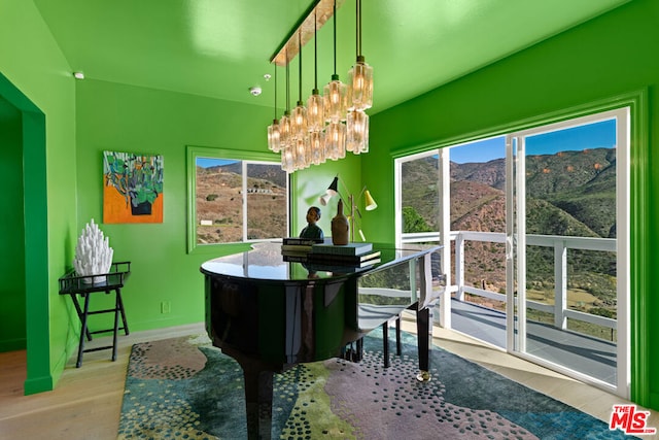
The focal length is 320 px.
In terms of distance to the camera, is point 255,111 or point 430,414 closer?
point 430,414

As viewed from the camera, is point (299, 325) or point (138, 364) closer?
point (299, 325)

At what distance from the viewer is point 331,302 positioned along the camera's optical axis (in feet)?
4.88

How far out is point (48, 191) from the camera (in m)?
2.43

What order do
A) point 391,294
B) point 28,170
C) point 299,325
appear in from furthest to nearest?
point 28,170
point 391,294
point 299,325

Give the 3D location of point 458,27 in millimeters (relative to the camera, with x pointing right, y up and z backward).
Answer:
(968, 1443, -2426)

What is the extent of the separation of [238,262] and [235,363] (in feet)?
4.16

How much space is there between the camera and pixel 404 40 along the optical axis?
103 inches

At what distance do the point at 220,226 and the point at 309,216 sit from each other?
2060 millimetres

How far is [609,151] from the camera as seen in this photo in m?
2.40

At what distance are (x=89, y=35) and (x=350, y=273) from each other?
278 cm

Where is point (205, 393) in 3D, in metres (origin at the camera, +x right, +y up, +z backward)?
(-0.88, -1.22, -2.29)

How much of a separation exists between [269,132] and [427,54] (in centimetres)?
155

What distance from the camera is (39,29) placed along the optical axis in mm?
2254

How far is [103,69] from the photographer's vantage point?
3121mm

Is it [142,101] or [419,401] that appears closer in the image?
[419,401]

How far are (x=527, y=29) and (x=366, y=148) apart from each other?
1559 mm

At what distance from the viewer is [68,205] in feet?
9.78

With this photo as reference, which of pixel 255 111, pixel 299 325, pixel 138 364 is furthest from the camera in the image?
pixel 255 111

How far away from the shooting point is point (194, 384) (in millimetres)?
2410

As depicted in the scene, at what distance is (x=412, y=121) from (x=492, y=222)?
5.02ft

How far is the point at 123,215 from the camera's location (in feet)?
11.4

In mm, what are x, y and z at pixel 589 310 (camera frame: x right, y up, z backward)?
(2051, -715, -2555)
